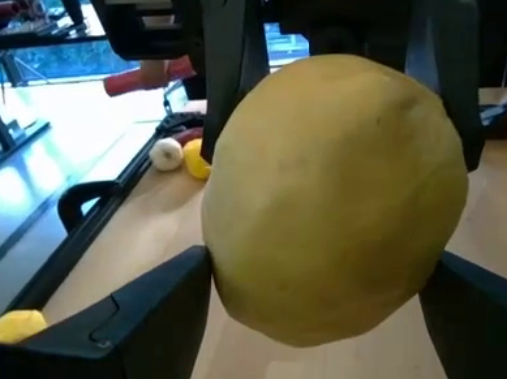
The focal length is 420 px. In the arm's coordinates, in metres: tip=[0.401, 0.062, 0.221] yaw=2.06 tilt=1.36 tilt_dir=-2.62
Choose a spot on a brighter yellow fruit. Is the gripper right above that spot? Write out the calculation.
Brighter yellow fruit: pixel (334, 202)
Going straight down, the gripper lands at: (320, 261)
Offset right in the image ~ 0.004 m
Offset up in the image ~ -0.019 m, ignoring height (the point only appears above the landing spot because of the viewpoint)
Image right, in the arm's axes = (cos(yaw), sin(yaw)) = (cos(2.06), sin(2.06)) = (-0.470, 0.883)
Image up, in the arm's axes = (-sin(yaw), cos(yaw)) = (-0.883, -0.470)
Move = offset right * image right + offset up * image up = 0.004 * (-0.470, 0.883) + (-0.019) * (-0.883, -0.470) = (0.015, 0.012) m
Goal = tip + move = (0.401, 0.062) + (0.015, 0.012) = (0.416, 0.074) m
Distance to move = sqrt(0.015**2 + 0.012**2) = 0.019 m
Lined up (within 0.02 m)? 0.019 < 0.02, so yes
